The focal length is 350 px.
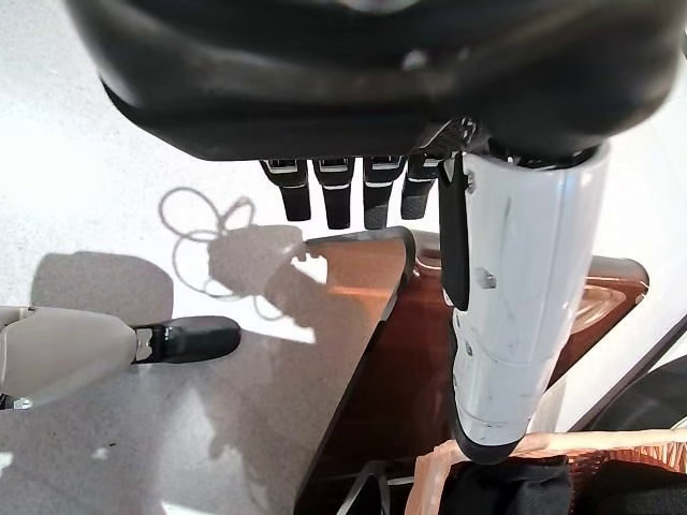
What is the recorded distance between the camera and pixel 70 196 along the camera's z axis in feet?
1.544

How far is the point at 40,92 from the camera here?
0.480 m

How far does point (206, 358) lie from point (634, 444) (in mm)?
453

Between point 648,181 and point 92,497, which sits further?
point 648,181

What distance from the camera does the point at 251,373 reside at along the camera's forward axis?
0.501 m

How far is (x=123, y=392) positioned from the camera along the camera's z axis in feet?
1.477

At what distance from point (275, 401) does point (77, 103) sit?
51.1 centimetres

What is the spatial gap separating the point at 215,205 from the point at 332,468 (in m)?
0.389

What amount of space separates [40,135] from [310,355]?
48.6 cm

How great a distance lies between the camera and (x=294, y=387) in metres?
0.516

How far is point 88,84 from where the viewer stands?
19.65 inches

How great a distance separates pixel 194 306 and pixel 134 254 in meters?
0.108

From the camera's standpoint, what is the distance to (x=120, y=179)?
1.613 ft

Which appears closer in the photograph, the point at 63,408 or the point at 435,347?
the point at 435,347

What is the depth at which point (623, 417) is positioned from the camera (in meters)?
0.409

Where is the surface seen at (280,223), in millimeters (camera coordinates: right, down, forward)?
(-114, -46, 551)

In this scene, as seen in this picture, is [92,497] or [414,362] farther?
[92,497]

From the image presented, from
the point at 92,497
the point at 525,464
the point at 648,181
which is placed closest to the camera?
the point at 525,464

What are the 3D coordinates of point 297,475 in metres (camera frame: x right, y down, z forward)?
(-0.078, 0.318, 0.495)

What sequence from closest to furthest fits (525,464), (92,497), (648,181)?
(525,464) → (92,497) → (648,181)

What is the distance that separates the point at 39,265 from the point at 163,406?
0.797 ft

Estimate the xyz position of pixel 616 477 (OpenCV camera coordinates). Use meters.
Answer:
(0.201, 0.171, 0.262)

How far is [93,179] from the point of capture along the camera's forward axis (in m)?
0.482
